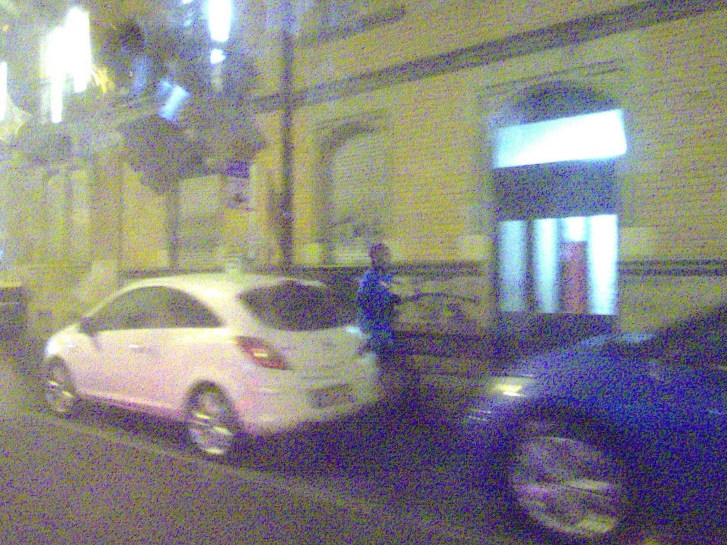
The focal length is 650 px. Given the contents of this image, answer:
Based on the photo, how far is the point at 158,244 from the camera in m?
11.7

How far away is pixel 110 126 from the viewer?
10911 mm

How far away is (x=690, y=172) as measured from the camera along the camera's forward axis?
693 centimetres

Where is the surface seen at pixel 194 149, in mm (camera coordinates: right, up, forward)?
(-2977, 2103, 11180)

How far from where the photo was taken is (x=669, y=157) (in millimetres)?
7012

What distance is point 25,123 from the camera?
580 inches

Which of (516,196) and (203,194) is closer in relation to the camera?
(516,196)

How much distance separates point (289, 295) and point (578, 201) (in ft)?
13.3

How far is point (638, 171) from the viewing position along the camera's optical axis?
7.18 m

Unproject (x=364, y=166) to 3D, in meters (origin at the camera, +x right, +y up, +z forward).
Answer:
(0.00, 1.49, 9.45)

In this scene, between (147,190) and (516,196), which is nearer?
(516,196)

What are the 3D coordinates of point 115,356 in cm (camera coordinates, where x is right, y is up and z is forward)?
(-228, -76, 578)

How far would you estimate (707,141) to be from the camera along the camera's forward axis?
269 inches

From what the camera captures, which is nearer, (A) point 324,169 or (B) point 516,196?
(B) point 516,196

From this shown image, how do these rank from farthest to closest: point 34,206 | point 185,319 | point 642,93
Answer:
point 34,206
point 642,93
point 185,319

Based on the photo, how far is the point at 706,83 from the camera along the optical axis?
6841 mm

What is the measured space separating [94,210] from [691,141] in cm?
1077

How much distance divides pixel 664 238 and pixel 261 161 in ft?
18.8

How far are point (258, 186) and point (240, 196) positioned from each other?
521 mm

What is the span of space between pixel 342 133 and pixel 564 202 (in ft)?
11.3

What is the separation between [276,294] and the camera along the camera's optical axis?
5143 mm

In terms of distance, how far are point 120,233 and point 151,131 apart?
92.8 inches

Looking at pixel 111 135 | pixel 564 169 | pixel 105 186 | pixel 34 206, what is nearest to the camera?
pixel 564 169
